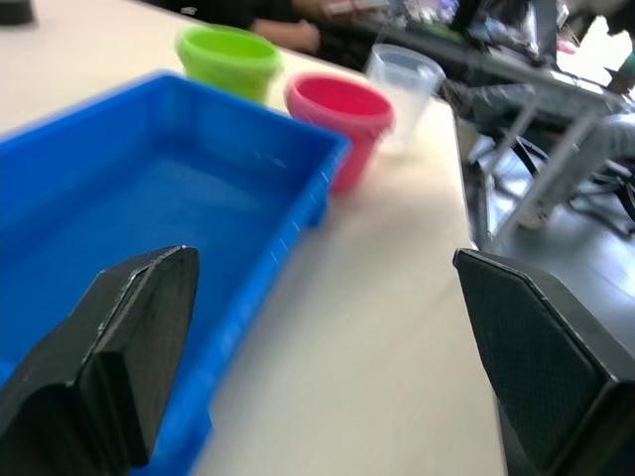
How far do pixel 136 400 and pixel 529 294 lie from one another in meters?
0.07

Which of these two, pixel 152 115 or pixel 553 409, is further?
pixel 152 115

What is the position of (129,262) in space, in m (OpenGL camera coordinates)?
(-0.038, -0.005, -0.077)

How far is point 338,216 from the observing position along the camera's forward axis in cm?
35.4

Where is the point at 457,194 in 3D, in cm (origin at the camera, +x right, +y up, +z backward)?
(16.2, 5.2, -45.0)

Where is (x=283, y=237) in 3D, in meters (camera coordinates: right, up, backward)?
(-0.019, 0.001, -0.205)

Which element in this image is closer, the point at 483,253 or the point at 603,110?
the point at 483,253

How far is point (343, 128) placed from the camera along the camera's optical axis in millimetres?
328

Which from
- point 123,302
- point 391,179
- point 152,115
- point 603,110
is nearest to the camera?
point 123,302

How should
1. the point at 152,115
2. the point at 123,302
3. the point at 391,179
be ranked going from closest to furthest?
the point at 123,302
the point at 152,115
the point at 391,179

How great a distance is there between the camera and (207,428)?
0.17m

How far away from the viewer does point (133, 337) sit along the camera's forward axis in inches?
2.39

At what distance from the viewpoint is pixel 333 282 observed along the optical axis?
286mm

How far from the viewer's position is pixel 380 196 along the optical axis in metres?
0.40

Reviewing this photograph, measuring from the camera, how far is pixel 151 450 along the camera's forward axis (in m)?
0.07

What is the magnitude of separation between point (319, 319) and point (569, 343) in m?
0.20

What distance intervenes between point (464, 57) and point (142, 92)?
1.01 metres

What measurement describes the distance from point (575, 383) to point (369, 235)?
0.29 meters

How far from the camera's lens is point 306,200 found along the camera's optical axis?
0.784 ft

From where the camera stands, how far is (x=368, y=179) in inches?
16.73

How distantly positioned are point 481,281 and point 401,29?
1187 mm

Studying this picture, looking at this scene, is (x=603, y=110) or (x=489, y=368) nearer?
(x=489, y=368)

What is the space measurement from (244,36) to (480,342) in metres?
0.45
